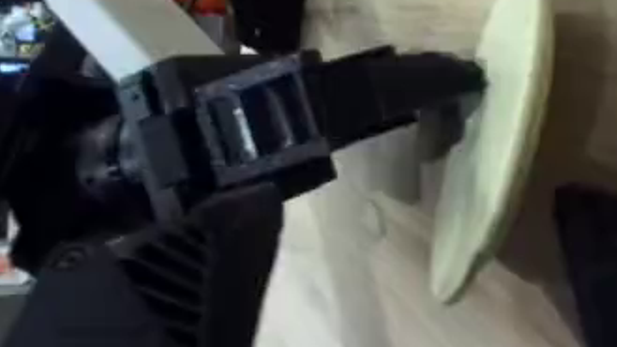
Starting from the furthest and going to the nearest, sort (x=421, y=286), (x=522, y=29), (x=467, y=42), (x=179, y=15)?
(x=179, y=15) > (x=421, y=286) > (x=467, y=42) > (x=522, y=29)

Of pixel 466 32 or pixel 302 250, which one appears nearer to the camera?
pixel 466 32

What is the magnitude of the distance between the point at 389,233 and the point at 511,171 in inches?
7.06

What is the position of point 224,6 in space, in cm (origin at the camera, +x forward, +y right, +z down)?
(47.9, -5.6, -11.4)

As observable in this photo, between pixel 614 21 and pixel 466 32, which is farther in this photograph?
pixel 466 32

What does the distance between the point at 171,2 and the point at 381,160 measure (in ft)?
0.42

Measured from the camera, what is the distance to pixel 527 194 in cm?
23.9

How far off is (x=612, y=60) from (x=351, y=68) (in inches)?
3.54

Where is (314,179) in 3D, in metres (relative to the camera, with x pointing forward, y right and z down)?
(0.327, 0.003, 0.003)

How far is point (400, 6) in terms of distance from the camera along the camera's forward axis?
1.085 feet

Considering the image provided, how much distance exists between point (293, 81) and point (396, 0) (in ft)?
0.38

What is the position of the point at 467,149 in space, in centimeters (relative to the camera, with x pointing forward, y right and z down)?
(25.0, 5.9, -0.9)

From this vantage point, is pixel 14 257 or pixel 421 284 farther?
pixel 14 257

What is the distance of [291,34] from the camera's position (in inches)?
18.20

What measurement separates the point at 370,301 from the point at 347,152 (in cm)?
8.5

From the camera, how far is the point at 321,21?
430 millimetres

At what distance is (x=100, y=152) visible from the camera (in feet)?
1.04

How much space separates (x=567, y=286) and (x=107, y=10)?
0.711ft

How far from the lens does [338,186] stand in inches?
15.88

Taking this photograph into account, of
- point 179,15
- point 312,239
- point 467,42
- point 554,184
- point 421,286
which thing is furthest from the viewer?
point 312,239

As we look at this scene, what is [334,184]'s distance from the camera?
0.41 metres

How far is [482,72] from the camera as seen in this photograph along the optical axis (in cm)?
25.1

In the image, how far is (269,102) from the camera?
250 mm
